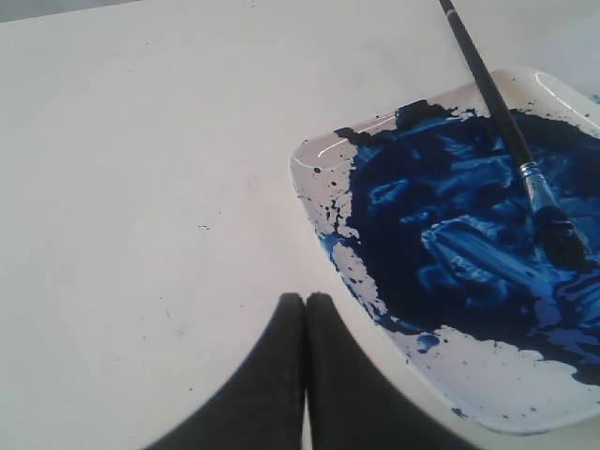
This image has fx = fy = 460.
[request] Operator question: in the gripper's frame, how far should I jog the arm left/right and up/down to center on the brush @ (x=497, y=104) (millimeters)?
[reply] 138 mm to the right / 23 mm up
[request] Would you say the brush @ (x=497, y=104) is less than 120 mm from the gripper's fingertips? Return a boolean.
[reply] false
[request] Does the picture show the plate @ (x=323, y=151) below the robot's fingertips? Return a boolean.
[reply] false
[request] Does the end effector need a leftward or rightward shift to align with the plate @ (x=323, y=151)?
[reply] right
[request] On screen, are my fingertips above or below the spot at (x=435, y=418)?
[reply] above
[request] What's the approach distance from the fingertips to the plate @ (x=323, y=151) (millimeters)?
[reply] 201 mm
